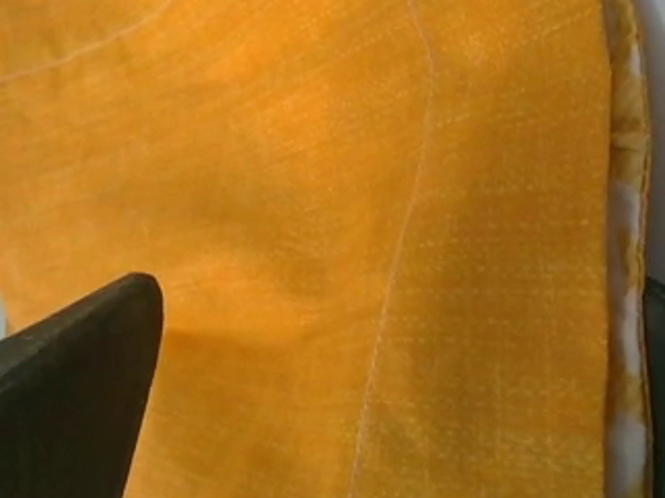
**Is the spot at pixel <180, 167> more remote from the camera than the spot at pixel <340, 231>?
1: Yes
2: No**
1

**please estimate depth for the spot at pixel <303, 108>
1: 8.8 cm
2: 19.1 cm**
2

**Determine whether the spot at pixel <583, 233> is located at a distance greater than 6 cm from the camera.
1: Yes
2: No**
1

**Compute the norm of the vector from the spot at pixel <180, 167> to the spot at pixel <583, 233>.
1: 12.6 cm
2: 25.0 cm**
1

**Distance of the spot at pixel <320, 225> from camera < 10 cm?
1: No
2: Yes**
1

